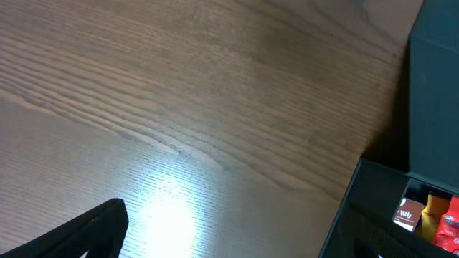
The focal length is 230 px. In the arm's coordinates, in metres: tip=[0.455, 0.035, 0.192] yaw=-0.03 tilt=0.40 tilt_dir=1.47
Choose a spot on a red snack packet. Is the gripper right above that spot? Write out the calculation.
Red snack packet: pixel (445, 240)
Where the gripper would land: (225, 146)
Error right in the image ≈ 0.238 m
Error up in the image ≈ -0.092 m
Image right, in the arm's axes = (cos(yaw), sin(yaw)) = (cos(-0.03), sin(-0.03)) = (1.000, -0.030)
Image up, in the arm's axes = (-sin(yaw), cos(yaw)) = (0.030, 1.000)
Move = error right × image right + error up × image up = 0.238 × (1.000, -0.030) + (-0.092) × (0.030, 1.000) = (0.235, -0.099) m
Goal = tip + move = (0.455, 0.035) + (0.235, -0.099) = (0.690, -0.064) m
Length of the move = √(0.235² + (-0.099)²) = 0.255 m
Lined up (within 0.02 m)? 0.255 ≥ 0.02, so no
